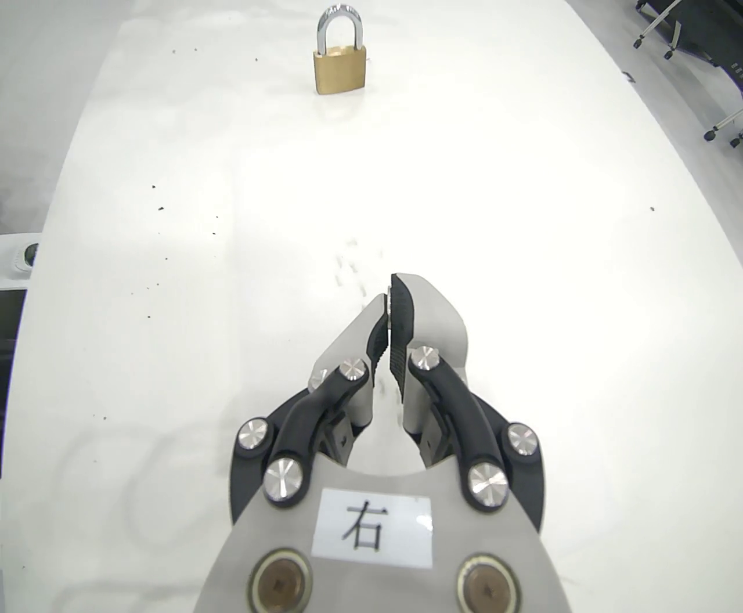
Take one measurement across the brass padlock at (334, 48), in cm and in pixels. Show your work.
Real size ≈ 3.8 cm
Opposite edges: (317, 50), (364, 47)
Size in the image = √((364 − 317)² + (50 − 47)²) = 47 px
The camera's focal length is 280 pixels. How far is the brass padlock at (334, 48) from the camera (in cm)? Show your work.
Distance from the camera = focal length × real size ÷ size in the image = 280 × 3.8 ÷ 47 = 22.6 cm
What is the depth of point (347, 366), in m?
0.08
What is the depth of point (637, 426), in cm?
16.3
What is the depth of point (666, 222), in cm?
22.5
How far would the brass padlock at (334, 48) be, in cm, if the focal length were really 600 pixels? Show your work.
Distance from the camera = focal length × real size ÷ size in the image = 600 × 3.8 ÷ 47 = 48.5 cm
